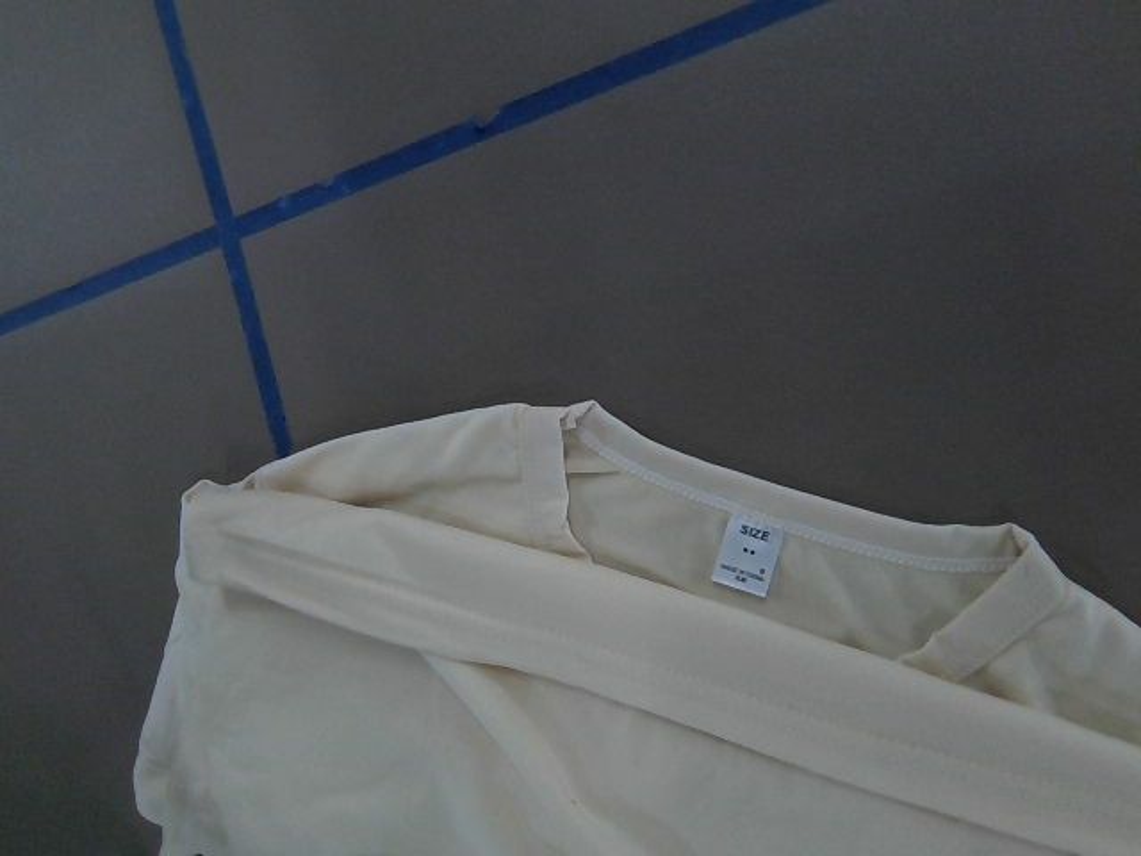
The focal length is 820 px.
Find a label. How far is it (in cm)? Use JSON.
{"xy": [751, 544], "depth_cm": 30.5}
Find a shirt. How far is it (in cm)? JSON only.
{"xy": [501, 628], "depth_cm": 32.7}
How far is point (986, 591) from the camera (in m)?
0.283
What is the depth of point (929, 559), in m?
0.289
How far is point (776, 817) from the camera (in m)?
0.306
